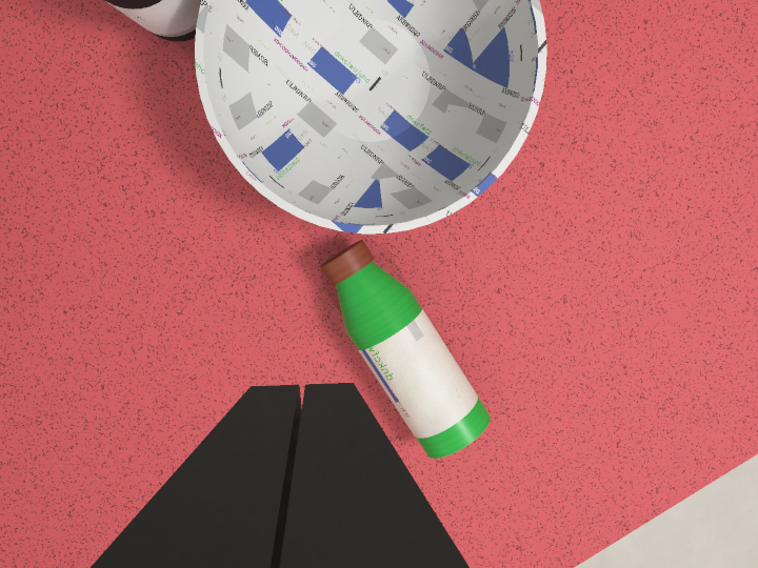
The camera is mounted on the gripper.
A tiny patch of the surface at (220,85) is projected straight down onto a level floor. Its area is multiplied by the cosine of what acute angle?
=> around 74 degrees
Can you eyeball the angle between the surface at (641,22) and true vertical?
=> around 90 degrees
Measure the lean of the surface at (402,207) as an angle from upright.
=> around 22 degrees
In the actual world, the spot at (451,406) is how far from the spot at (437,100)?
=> around 18.0 centimeters
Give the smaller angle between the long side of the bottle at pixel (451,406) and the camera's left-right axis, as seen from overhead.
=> around 58 degrees
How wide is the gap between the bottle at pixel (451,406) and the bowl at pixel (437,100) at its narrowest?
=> around 2.3 centimeters
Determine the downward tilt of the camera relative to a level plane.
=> around 82 degrees
